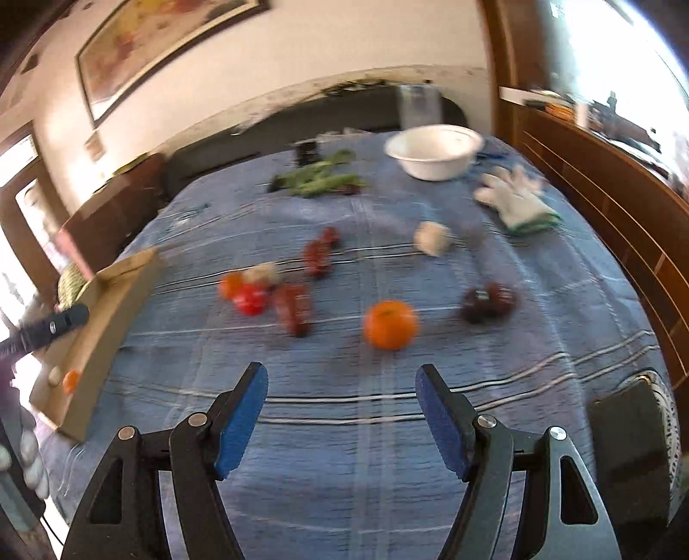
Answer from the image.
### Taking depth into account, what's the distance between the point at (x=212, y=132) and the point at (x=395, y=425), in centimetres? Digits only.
192.4

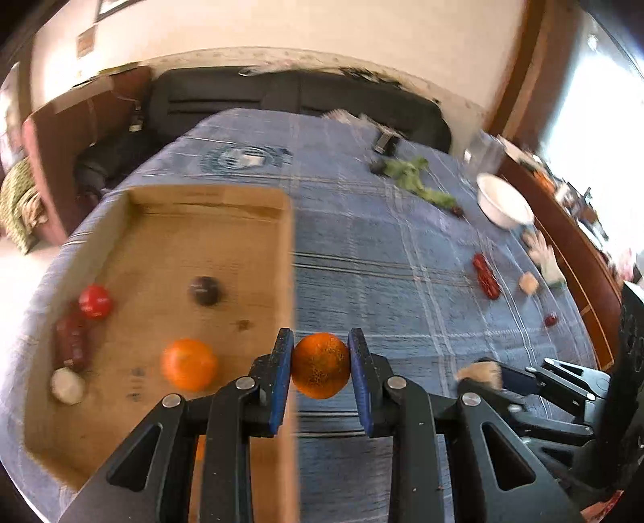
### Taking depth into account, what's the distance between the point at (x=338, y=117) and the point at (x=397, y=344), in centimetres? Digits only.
98.1

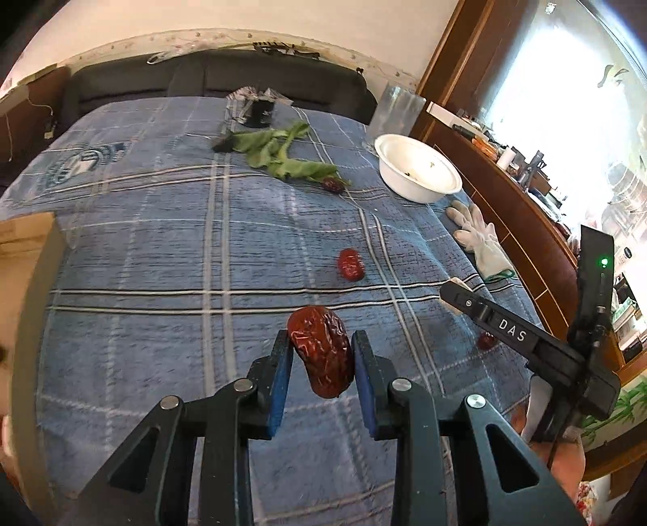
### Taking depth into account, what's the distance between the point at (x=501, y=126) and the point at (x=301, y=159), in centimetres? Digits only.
101.8

